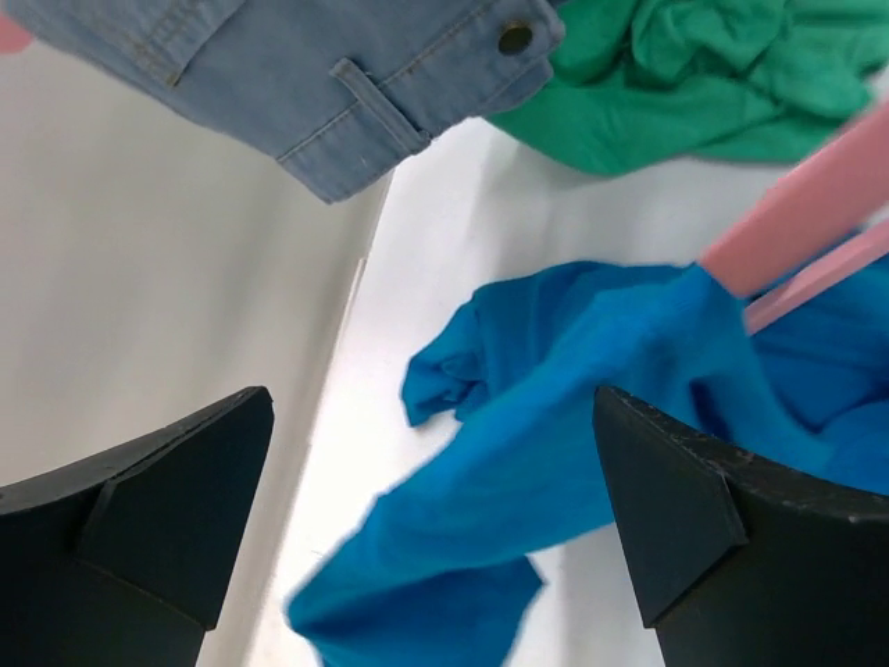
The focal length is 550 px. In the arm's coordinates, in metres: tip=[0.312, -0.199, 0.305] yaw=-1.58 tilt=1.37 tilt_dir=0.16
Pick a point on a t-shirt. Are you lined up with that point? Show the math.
T-shirt: pixel (556, 418)
Spot straight below the gripper: (730, 503)
Offset right in the image ≈ 0.019 m, after correcting for the viewing angle (in raw pixels, the point is left of the landing spot)
Offset up in the image ≈ -0.002 m
Image right, in the arm's axes = (cos(yaw), sin(yaw)) = (cos(-1.58), sin(-1.58)) = (-0.009, -1.000)
Image up, in the arm's axes = (-sin(yaw), cos(yaw)) = (1.000, -0.009)
Move = offset right × image right + offset up × image up = 0.019 × (-0.009, -1.000) + (-0.002) × (1.000, -0.009) = (-0.002, -0.019) m
Goal = tip + move = (0.312, -0.199) + (-0.002, -0.019) = (0.310, -0.218) m
Length of the move = √((-0.002)² + (-0.019)²) = 0.019 m
Lined up (within 0.02 m)? 0.019 < 0.02, so yes
